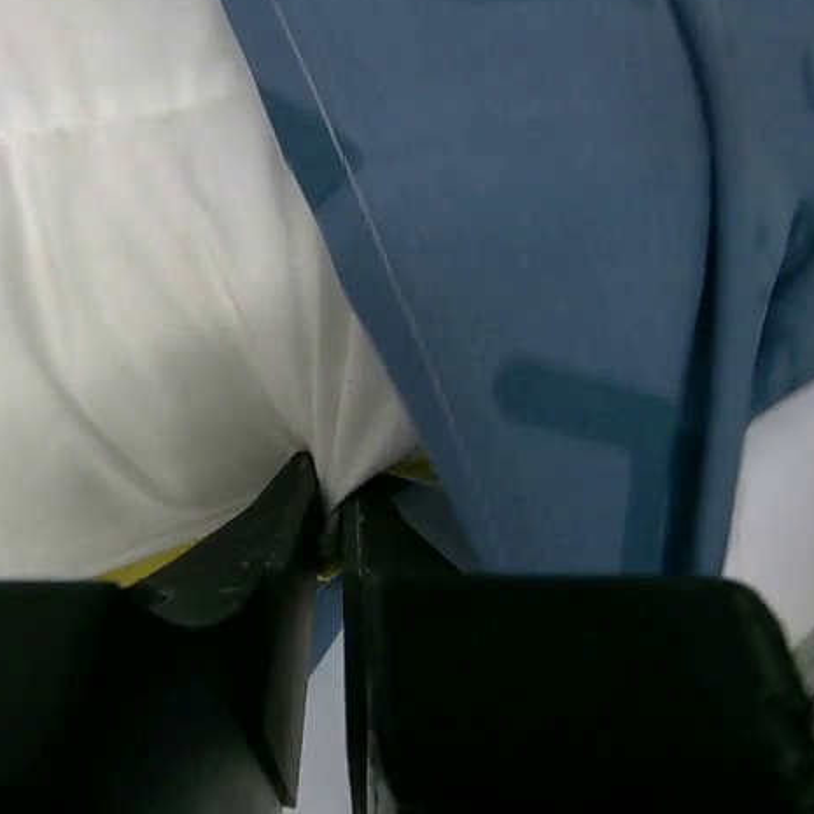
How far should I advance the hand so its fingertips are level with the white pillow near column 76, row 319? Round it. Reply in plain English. Looks like 0.06 m.
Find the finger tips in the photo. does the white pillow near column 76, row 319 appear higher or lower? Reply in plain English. The white pillow near column 76, row 319 is higher in the photo.
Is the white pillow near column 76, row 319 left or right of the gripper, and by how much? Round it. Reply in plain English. 0.07 m left or so.
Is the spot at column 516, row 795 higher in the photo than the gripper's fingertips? No.
